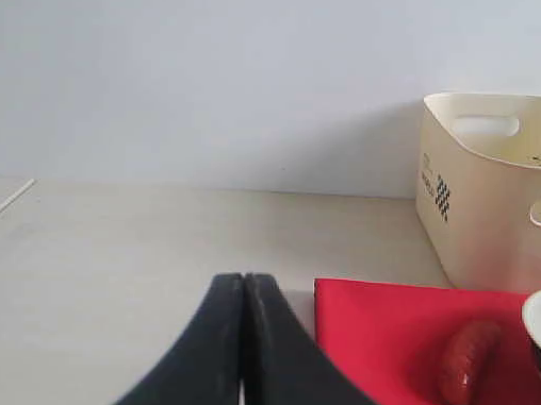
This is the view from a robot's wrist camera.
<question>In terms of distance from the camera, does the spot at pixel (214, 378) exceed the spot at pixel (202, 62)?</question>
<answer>no</answer>
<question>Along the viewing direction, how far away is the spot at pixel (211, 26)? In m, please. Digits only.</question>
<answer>0.598</answer>
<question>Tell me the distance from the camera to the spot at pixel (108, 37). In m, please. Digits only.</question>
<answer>0.608</answer>
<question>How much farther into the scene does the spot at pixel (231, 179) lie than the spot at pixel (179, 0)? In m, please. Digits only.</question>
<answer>0.103</answer>
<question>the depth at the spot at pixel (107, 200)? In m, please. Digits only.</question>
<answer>0.654</answer>
